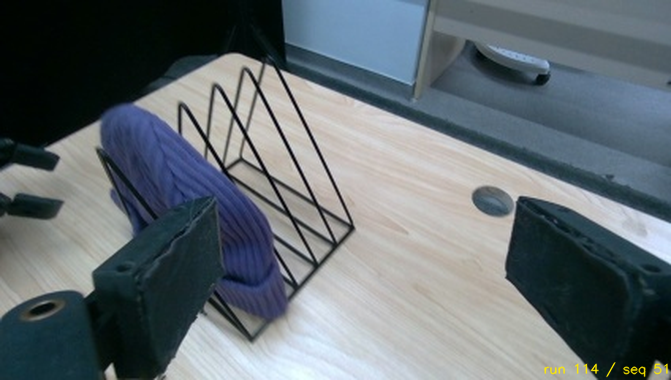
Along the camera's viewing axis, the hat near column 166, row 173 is 22.2 centimetres out.
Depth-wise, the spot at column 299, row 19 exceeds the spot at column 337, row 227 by 127.6 centimetres.
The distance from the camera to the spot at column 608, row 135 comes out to 137.5 centimetres.
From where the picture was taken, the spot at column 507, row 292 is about 33.8 centimetres away.
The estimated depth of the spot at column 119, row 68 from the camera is 141.1 centimetres.
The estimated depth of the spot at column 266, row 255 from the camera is 27.3 centimetres.
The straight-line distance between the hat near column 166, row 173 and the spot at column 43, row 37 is 136.5 centimetres.
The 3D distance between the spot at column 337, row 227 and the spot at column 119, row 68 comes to 146.2 centimetres.
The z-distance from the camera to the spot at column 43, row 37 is 114.8 centimetres.
